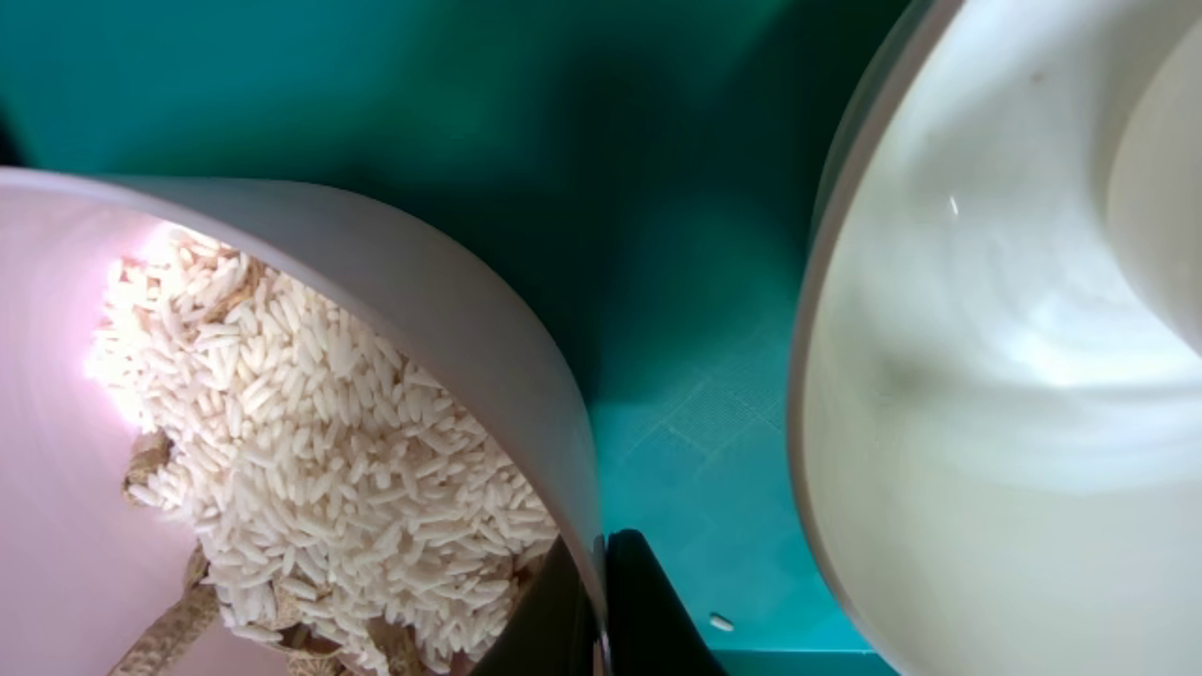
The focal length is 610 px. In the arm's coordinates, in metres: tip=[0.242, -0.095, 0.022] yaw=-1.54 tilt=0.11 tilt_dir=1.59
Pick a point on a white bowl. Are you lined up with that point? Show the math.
White bowl: at (94, 556)
Going straight down, the gripper lands at: (615, 450)
Error right in the image: about -0.097 m
Error up in the image: about -0.016 m
Image right, in the arm's axes = (cos(yaw), sin(yaw)) = (cos(-1.54), sin(-1.54)) = (0.031, -1.000)
Image up, in the arm's axes = (-sin(yaw), cos(yaw)) = (1.000, 0.031)
Move = error right * image right + error up * image up = -0.097 * (0.031, -1.000) + (-0.016) * (1.000, 0.031) = (-0.019, 0.097) m
New position = tip + move = (0.242, -0.095) + (-0.019, 0.097) = (0.223, 0.002) m
Length of the move = sqrt((-0.019)^2 + 0.097^2) = 0.099 m
Lined up (within 0.02 m)? 0.099 >= 0.02, so no
